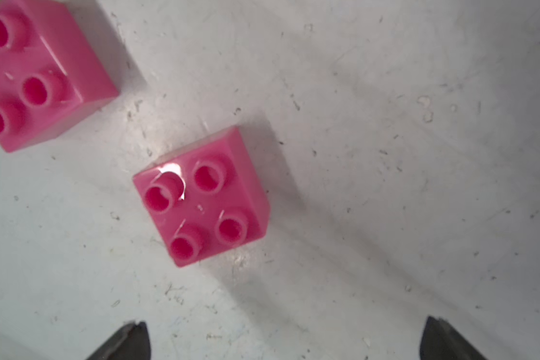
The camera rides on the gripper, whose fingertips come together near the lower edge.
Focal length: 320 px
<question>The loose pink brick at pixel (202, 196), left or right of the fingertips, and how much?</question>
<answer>Left: 2.4 cm</answer>
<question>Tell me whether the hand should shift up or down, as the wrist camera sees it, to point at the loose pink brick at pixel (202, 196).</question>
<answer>Up</answer>
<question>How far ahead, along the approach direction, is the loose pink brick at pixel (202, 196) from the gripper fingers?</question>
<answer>1.9 cm</answer>
